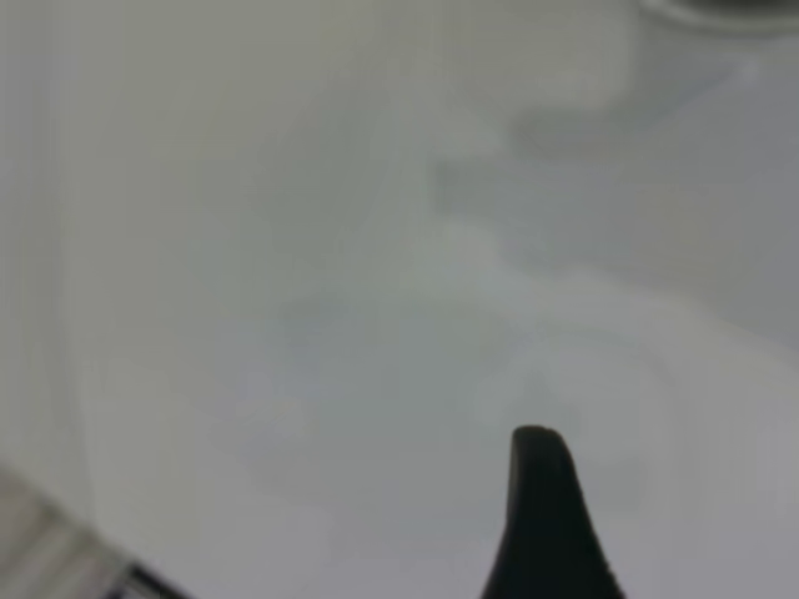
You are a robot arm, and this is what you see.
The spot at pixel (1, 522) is 20 mm above the work surface.
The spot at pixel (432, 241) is 0 mm above the work surface.
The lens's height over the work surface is 273 mm.
